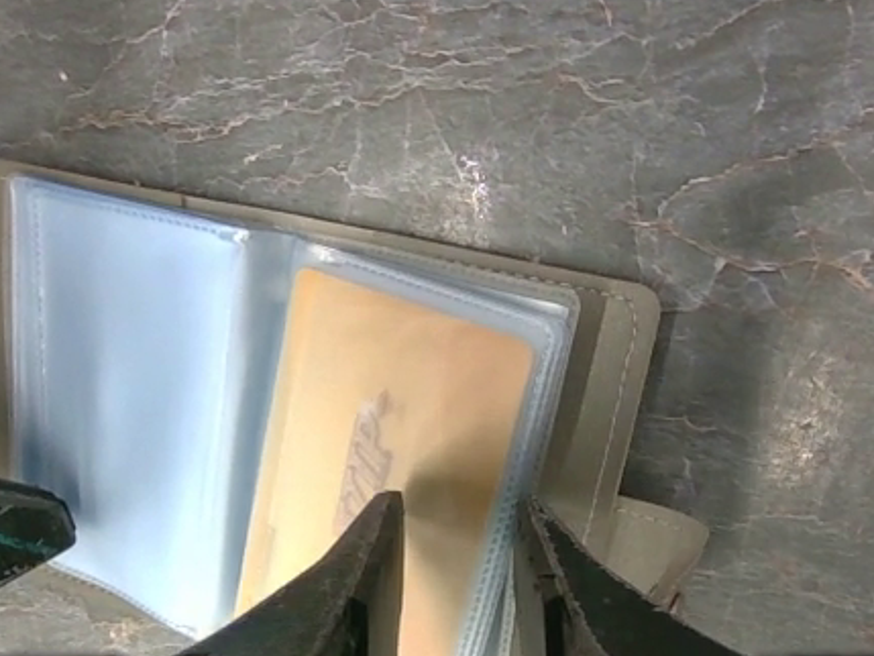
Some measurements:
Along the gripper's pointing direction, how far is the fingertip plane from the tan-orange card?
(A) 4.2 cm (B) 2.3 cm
B
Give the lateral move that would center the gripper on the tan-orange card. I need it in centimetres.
1.1 cm to the left
